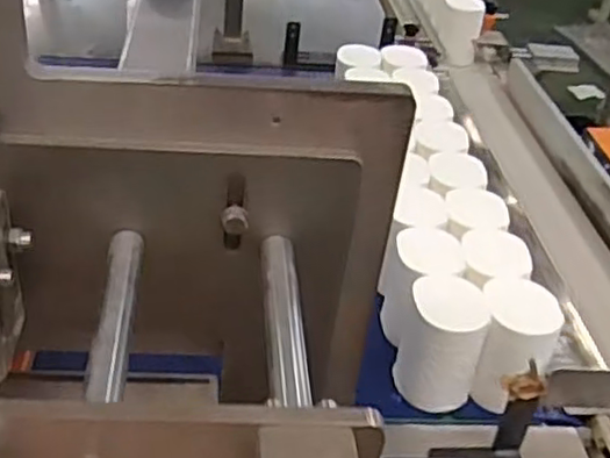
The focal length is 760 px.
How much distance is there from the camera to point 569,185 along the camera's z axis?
131.1cm

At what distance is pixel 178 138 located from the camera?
0.526 metres

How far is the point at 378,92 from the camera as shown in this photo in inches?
20.75

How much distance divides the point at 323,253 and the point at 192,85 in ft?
0.552

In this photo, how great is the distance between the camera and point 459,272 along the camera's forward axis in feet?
2.952

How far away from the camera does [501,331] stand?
2.777ft

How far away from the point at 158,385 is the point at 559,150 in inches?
38.10

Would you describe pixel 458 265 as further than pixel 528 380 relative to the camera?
Yes

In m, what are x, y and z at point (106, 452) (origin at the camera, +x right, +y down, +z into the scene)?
(-0.111, 0.125, 0.416)

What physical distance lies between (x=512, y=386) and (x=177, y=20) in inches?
19.50

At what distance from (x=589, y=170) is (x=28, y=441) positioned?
106.8cm

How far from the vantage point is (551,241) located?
1.180 m

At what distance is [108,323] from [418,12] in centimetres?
154.8

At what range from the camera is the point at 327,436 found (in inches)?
15.53

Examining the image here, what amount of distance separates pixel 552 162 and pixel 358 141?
922mm

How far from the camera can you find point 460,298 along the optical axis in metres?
0.864

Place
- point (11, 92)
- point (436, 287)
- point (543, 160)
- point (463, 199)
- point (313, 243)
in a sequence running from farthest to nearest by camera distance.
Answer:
point (543, 160) → point (463, 199) → point (436, 287) → point (313, 243) → point (11, 92)

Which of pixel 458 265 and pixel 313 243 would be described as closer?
pixel 313 243

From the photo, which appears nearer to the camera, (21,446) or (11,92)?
(21,446)

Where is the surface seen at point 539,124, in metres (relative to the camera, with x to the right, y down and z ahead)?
(0.445, -0.198, 1.477)

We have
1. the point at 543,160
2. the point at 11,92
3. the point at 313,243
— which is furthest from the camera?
the point at 543,160

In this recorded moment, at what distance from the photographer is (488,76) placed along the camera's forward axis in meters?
1.616

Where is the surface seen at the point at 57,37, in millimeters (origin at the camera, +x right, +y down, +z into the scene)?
(-568, -440, 1693)
